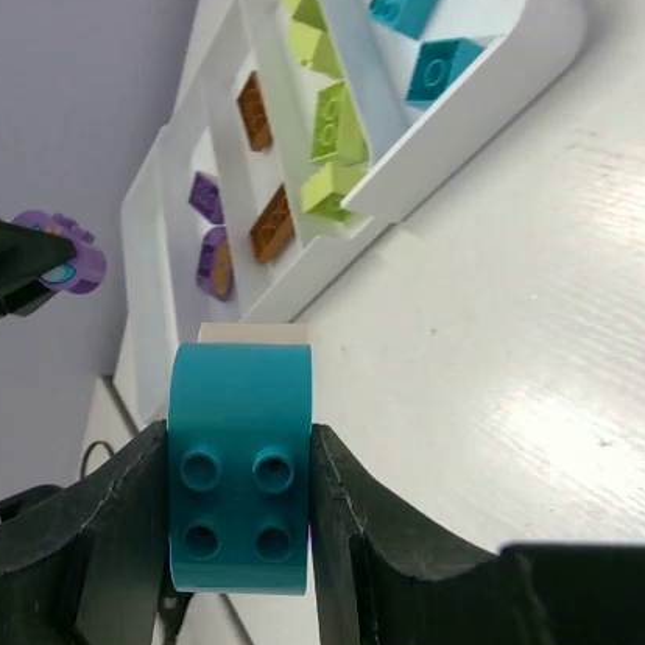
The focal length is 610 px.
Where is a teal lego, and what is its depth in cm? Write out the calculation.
Location: (242, 398)
Opposite edges: (234, 591), (241, 343)
Apparent size = √((241 - 234)² + (591 - 343)²) = 248 px
Real size ≈ 5.7 cm
Depth = focal length · real size / apparent size = 610 · 5.7 / 248 = 14.0 cm
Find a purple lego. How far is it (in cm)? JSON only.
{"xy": [204, 198], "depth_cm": 53.8}
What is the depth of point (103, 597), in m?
0.085
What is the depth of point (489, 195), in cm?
30.2
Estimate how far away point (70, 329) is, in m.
0.806
